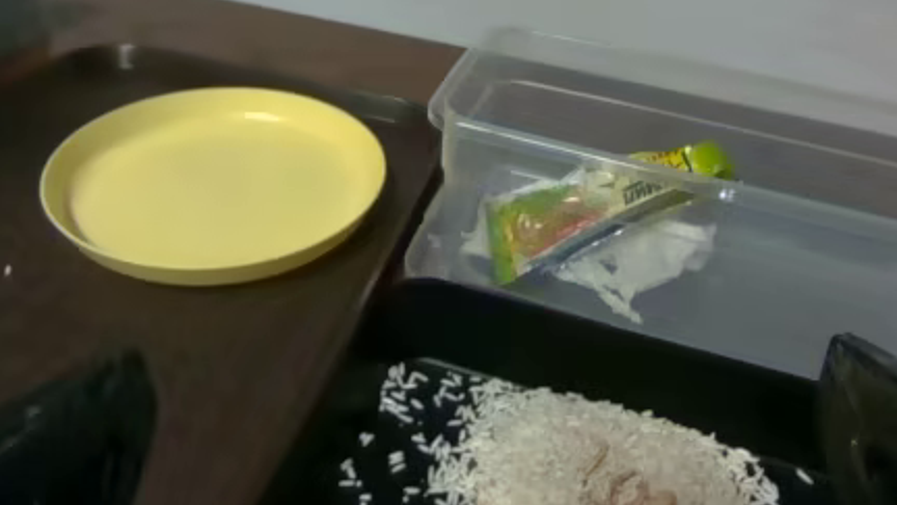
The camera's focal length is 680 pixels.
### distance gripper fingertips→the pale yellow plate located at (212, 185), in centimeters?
Looks like 33.7cm.

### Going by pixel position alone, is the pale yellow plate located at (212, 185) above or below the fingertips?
The pale yellow plate located at (212, 185) appears above the fingertips in the image.

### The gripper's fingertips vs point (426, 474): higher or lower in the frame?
In the frame, the gripper's fingertips appear higher than point (426, 474).

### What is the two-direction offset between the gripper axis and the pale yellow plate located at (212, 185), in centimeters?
The gripper should go 15.4cm to the left and 11.1cm down.

